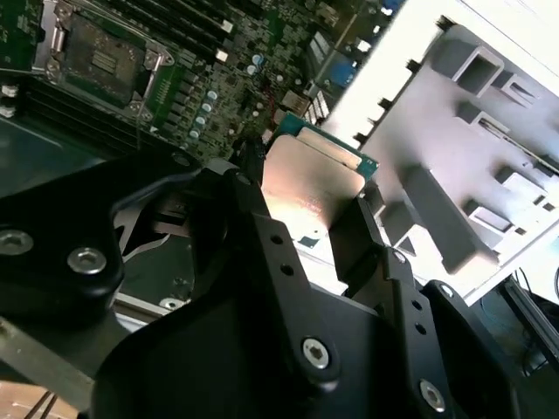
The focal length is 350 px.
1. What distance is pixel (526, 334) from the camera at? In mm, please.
Approximately 1781 mm.
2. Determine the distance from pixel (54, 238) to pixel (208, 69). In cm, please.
About 26 cm apart.
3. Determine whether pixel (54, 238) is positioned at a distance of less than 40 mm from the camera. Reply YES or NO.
NO.
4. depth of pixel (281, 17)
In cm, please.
Somewhere near 27 cm.
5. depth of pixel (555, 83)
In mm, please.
Roughly 313 mm.
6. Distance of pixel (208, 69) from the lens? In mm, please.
294 mm from the camera.
